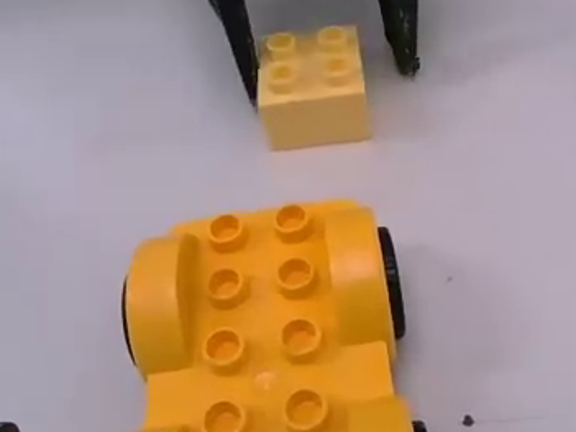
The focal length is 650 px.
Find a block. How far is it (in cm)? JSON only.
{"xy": [312, 102], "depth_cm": 18.9}
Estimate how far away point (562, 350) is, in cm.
15.1
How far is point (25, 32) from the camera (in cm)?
26.6
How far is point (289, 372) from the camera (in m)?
0.132
